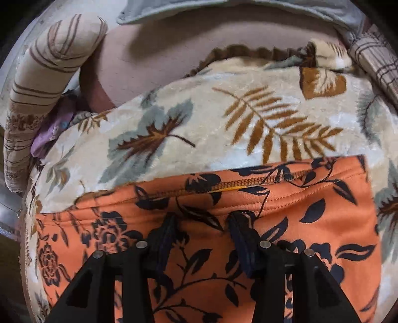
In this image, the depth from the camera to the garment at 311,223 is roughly 3 in.
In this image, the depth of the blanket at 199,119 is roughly 8 in.
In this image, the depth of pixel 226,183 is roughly 5 in.
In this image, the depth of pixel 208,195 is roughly 5 in.
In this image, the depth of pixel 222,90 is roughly 9 in.
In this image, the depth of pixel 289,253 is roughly 3 in.
